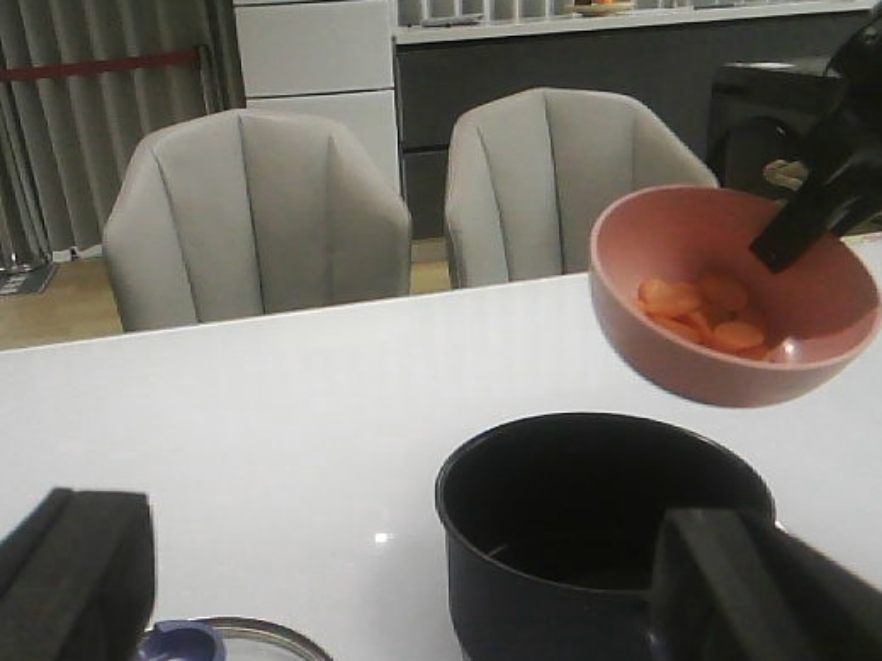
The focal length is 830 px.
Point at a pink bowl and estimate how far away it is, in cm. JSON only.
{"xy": [673, 231], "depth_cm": 44.3}
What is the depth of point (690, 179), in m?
1.409
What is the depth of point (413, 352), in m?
0.837
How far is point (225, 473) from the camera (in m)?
0.649
